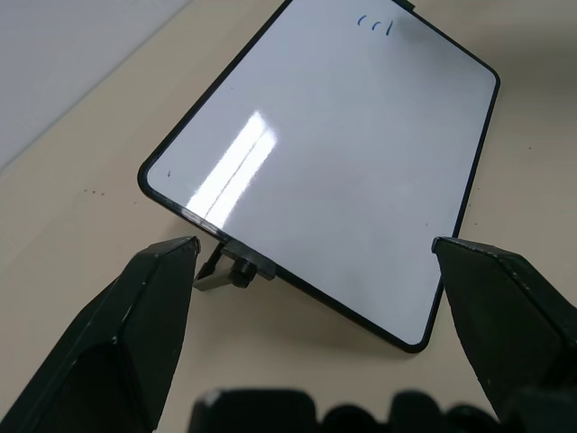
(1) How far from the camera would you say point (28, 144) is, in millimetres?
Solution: Depth: 447 mm.
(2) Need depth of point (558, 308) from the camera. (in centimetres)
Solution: 6.3 cm, roughly.
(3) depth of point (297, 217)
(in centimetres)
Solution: 19.8 cm from the camera.
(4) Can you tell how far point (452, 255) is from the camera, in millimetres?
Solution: The depth is 96 mm.
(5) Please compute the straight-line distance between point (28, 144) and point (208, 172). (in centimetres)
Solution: Just about 39.6 cm.
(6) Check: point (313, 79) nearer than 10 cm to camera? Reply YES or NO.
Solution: NO
